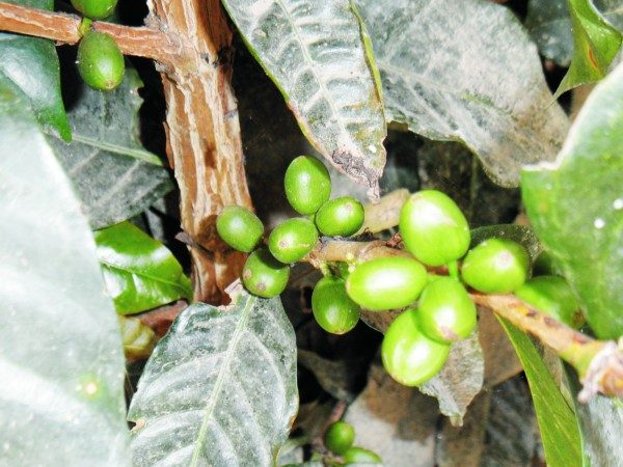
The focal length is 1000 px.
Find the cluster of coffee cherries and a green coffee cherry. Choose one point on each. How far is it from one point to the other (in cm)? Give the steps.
Cluster of coffee cherries: pixel (394, 274), depth ≈ 18.5 cm
Green coffee cherry: pixel (386, 282), depth ≈ 18.4 cm
Difference in the image plane ≈ 0.2 cm
Depth difference = 18.5 - 18.4 = 0.1 cm
Straight-line distance = sqrt(difference in the image plane^2 + depth difference^2) = sqrt(0.2^2 + 0.1^2) = 0.2 cm
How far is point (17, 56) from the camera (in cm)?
24.2
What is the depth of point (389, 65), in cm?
26.8
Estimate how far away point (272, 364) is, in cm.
25.1
